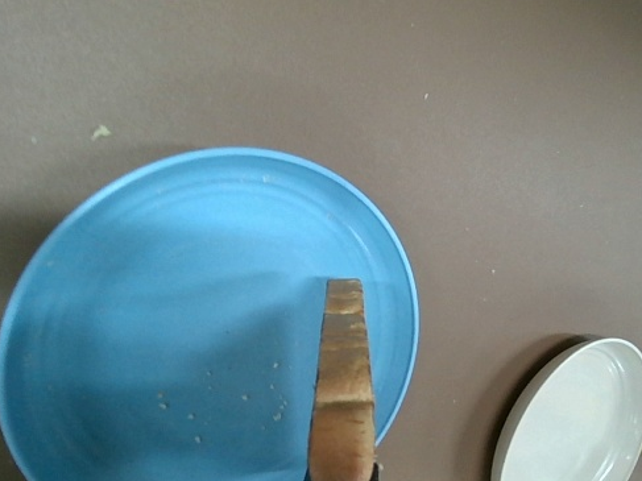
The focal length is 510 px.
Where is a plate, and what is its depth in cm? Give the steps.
Position in the image: (156, 356)
Edges: (29, 480), (376, 208)
Size in pixels = √((376 − 29)² + (480 − 208)²) = 441 px
Real size ≈ 19.8 cm
Distance from the camera = focal length × real size / size in pixels = 510 × 19.8 / 441 = 22.9 cm
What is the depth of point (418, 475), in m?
0.373
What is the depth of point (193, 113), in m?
0.234
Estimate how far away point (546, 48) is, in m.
0.339
